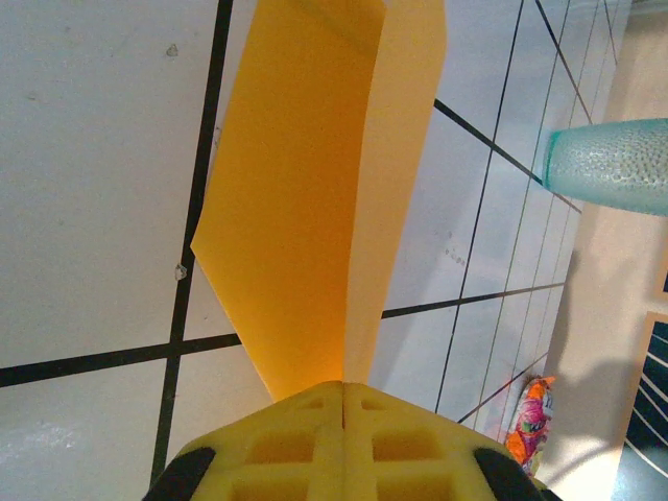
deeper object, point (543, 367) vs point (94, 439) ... Point (543, 367).
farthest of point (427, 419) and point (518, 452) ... Point (518, 452).
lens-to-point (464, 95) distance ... 0.212 m.
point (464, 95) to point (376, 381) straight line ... 0.152 m.
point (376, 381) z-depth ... 0.200 m.
